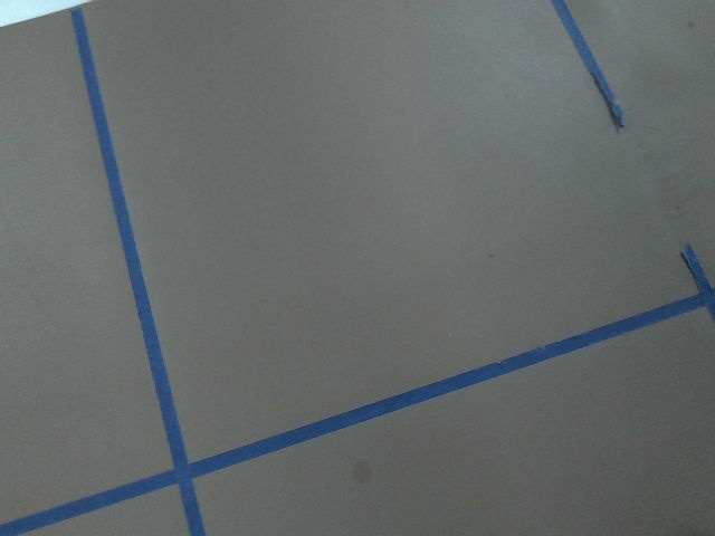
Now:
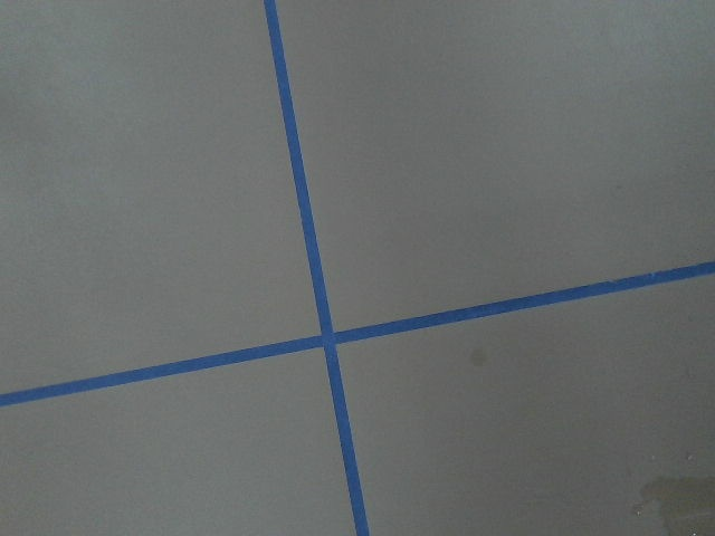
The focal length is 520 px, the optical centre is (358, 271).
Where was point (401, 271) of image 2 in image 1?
[264, 379]
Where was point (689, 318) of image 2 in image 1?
[590, 392]
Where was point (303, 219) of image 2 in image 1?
[145, 331]
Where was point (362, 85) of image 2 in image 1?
[204, 176]
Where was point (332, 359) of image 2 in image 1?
[189, 497]
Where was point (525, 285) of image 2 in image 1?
[406, 377]
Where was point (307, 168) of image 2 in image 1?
[147, 272]
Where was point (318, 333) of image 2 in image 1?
[171, 467]
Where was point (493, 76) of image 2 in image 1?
[345, 154]
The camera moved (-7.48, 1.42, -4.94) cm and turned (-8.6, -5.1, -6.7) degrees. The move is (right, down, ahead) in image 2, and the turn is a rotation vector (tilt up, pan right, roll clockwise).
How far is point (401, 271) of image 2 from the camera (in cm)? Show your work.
In image 1: (264, 379)
Lens distortion: small
Without the rotation = (264, 379) rotated by (8.6, 5.1, 6.7) degrees = (305, 290)
Disparity in x = 305 - 401 = -96 px
Pixels from centre = 305 - 358 = -53 px
Depth = (focal length × move right - pixels from centre × move ahead) / disparity = (520 × (-7.48) - (-53) × (-4.94)) / (-96) = (-3889.6 - 261.82) / (-96) = -4151.42 / (-96) = 43.2 cm
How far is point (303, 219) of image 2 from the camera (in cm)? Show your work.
In image 1: (145, 331)
Lens distortion: small
Without the rotation = (145, 331) rotated by (8.6, 5.1, 6.7) degrees = (197, 230)
Disparity in x = 197 - 303 = -106 px
Pixels from centre = 197 - 358 = -161 px
Depth = (focal length × move right - pixels from centre × move ahead) / disparity = (520 × (-7.48) - (-161) × (-4.94)) / (-106) = (-3889.6 - 795.34) / (-106) = -4684.94 / (-106) = 44.2 cm
